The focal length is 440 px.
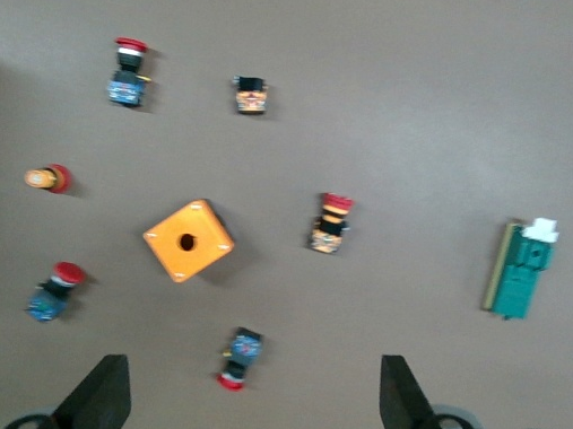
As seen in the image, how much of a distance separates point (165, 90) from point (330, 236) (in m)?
0.281

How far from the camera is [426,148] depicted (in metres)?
0.566

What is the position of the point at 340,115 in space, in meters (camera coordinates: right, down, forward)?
(0.070, -0.127, 0.564)

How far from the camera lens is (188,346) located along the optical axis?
1.960 ft

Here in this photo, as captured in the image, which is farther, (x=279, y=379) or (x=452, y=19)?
(x=279, y=379)

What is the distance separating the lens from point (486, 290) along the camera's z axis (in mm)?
584

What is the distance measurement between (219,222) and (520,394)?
478mm

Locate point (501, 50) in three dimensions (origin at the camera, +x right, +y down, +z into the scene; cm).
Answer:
(27.3, -20.9, 55.2)

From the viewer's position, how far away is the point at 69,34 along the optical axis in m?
0.558

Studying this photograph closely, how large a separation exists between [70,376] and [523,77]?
0.726 meters

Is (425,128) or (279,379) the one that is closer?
(425,128)

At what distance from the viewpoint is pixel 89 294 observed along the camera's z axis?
591mm

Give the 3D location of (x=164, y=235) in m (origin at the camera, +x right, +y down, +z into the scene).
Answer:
(-0.144, 0.025, 0.519)

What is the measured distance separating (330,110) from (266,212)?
0.156m

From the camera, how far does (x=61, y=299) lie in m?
0.573

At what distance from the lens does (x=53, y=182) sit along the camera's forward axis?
21.55 inches

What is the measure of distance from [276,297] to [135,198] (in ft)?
0.749

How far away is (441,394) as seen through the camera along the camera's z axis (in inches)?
23.63

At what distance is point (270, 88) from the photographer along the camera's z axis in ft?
1.841

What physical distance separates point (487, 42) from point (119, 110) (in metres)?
0.478
